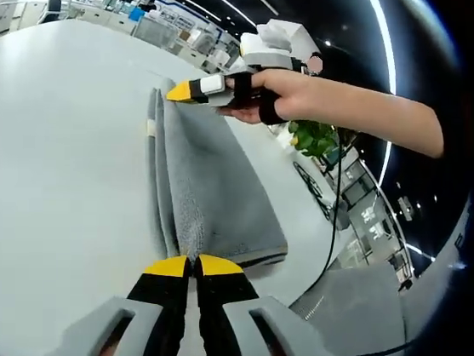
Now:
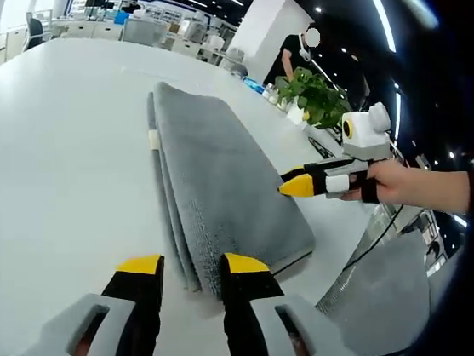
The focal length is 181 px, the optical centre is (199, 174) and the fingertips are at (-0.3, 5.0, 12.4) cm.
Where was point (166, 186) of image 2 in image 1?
[158, 173]
